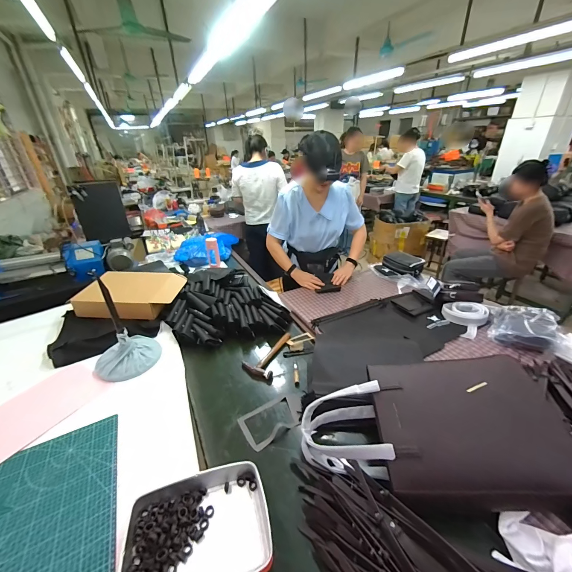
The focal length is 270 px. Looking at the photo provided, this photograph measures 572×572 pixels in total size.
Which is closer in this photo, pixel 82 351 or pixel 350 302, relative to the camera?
pixel 82 351

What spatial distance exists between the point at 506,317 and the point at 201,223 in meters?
1.968

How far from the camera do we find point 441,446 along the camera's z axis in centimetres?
59.2

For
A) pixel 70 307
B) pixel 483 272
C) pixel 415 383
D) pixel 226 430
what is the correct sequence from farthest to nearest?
pixel 483 272
pixel 70 307
pixel 226 430
pixel 415 383

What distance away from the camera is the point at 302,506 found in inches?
23.97

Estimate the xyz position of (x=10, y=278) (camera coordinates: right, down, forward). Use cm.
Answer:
(-133.8, -3.8, 132.8)

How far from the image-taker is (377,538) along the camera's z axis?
49.6 cm

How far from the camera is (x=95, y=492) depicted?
60.8 cm

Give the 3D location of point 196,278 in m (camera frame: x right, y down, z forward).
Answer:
(-0.468, -0.039, 1.429)

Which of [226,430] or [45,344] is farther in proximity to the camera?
[45,344]

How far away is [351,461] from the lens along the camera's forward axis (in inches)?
24.72

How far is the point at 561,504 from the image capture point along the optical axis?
52.6cm

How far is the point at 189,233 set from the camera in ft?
7.417

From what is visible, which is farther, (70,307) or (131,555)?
(70,307)

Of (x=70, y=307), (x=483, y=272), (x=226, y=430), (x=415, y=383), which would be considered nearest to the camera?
(x=415, y=383)

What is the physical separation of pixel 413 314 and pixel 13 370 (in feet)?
4.966

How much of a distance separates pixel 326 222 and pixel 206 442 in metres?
1.067

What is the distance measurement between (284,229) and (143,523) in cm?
118.7

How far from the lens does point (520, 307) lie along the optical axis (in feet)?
3.322

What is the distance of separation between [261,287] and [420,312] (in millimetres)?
721

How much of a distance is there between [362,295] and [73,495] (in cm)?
119.1

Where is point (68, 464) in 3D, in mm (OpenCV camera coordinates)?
(-528, 433, 663)

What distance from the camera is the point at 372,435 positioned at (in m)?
0.744
